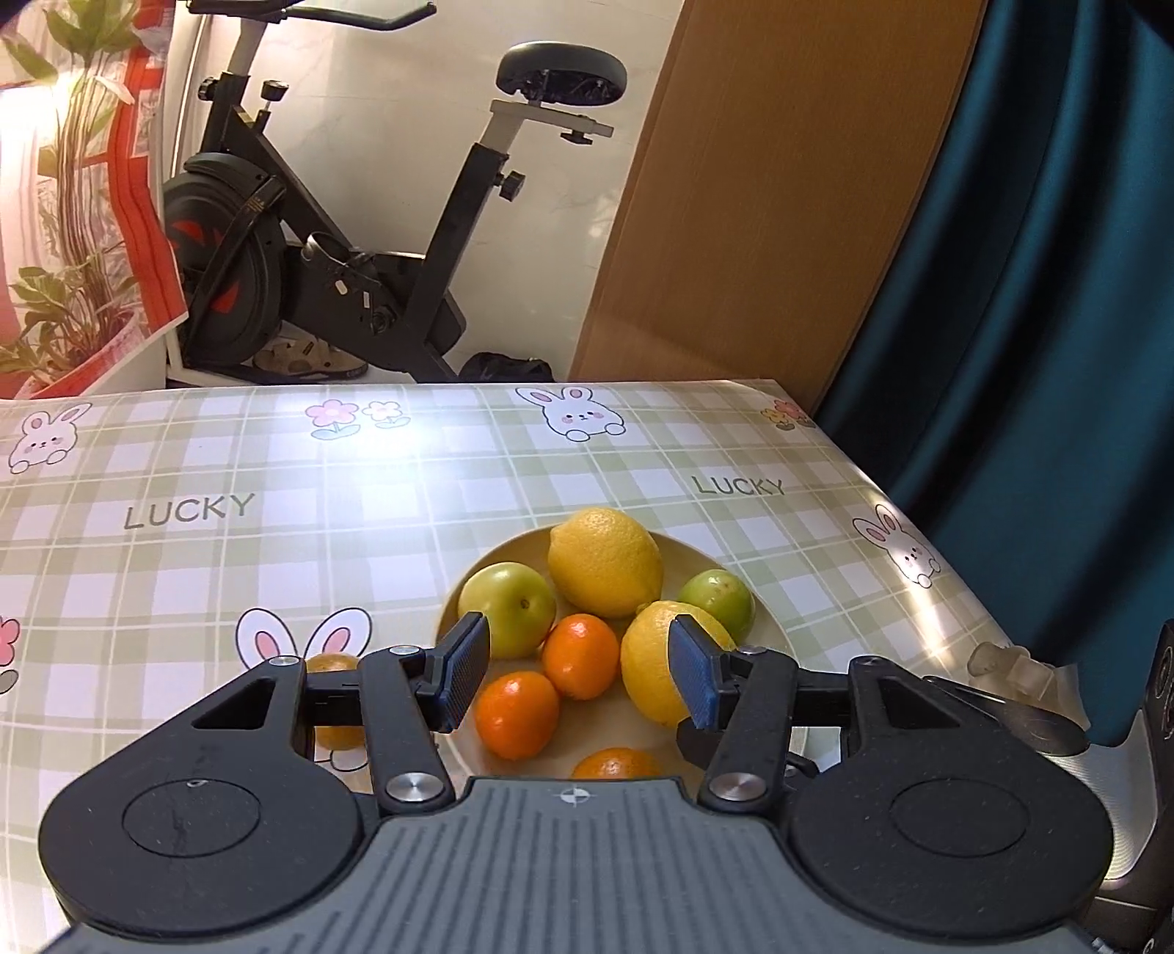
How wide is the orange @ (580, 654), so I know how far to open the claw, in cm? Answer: The width across the orange @ (580, 654) works out to 3.5 centimetres.
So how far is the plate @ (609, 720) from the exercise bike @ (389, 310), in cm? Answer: A straight line from the plate @ (609, 720) to the exercise bike @ (389, 310) would be 90.9 centimetres long.
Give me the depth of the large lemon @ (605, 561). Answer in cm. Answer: The estimated depth of the large lemon @ (605, 561) from the camera is 26.8 centimetres.
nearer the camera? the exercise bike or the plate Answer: Comparing how far the exercise bike and the plate are from the camera, the nearer is the plate.
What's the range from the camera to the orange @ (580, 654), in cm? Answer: Measured from the camera, the orange @ (580, 654) is 24.0 centimetres away.
